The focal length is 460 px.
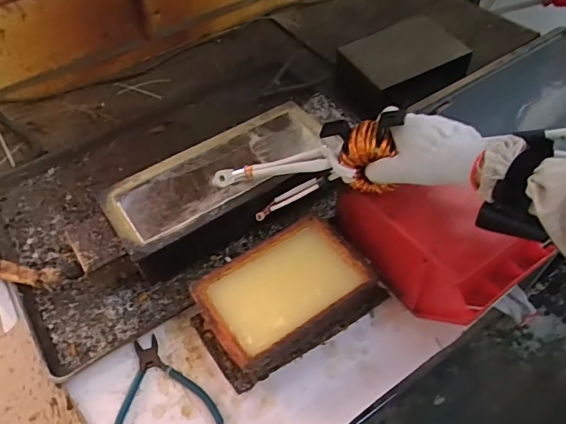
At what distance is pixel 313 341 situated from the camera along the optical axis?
1.904ft

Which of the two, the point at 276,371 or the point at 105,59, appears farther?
the point at 105,59

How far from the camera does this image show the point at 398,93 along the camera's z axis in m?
0.854

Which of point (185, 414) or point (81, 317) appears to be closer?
point (185, 414)

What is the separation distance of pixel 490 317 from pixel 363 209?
119.0 cm

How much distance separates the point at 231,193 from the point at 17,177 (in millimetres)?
415

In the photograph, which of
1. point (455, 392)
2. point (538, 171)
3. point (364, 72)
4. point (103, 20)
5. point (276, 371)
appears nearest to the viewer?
point (538, 171)

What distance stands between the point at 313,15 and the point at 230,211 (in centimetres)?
73.4

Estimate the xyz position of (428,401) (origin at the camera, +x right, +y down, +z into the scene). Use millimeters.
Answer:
(452, 588, 1420)

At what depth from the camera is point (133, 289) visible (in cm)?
64.4

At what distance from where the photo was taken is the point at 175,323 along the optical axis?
2.007ft

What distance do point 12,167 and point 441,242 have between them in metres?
0.735

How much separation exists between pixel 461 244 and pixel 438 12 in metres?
0.821

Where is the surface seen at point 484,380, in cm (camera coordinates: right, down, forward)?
(64.8, 54.1, 147.2)

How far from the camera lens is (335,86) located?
92.7 cm

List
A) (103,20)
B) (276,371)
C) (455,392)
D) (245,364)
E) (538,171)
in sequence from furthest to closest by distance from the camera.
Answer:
(455,392)
(103,20)
(276,371)
(245,364)
(538,171)

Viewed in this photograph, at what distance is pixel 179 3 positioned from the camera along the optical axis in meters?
1.012

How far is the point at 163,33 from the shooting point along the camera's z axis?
1022 mm

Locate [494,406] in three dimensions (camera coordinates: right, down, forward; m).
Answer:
(0.666, 0.614, 1.447)

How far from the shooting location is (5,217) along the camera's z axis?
735 mm

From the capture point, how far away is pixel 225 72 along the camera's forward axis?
3.075 feet

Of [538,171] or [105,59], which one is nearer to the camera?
[538,171]

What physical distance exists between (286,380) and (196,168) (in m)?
0.324
